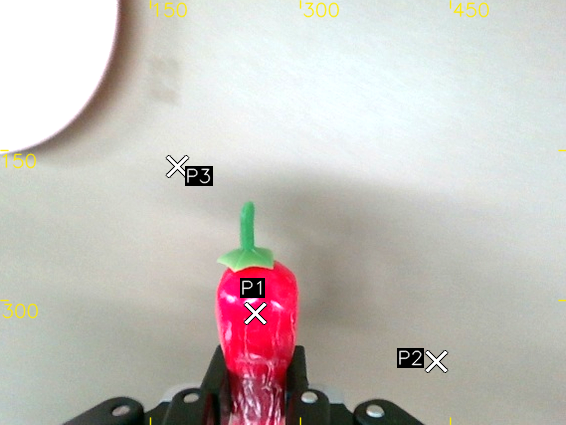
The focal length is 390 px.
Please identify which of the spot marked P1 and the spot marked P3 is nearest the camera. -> the spot marked P1
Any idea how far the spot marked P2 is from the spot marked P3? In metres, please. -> 0.229 metres
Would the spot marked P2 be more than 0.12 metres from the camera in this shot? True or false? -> true
